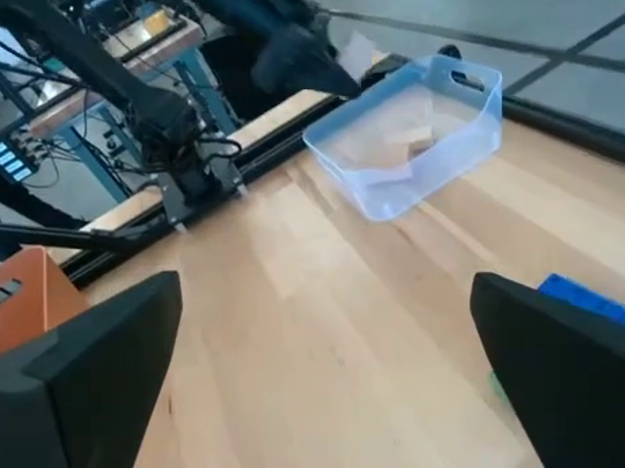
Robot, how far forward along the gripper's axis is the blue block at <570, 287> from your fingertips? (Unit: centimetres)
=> Approximately 18.2 cm.
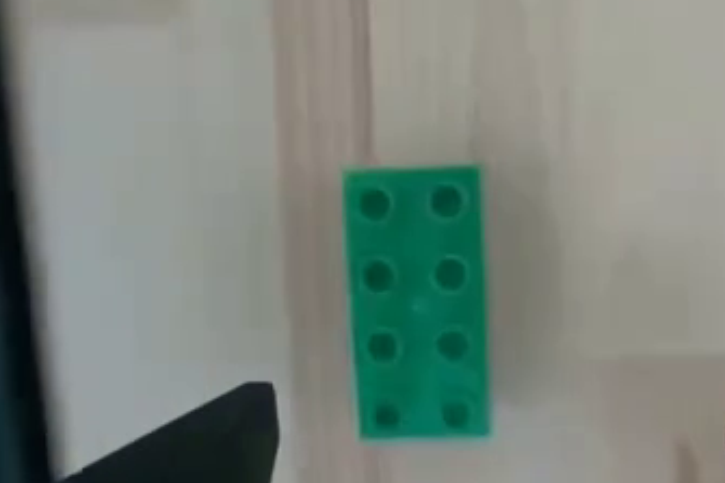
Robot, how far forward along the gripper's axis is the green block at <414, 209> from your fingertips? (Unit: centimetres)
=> Approximately 5.0 cm.
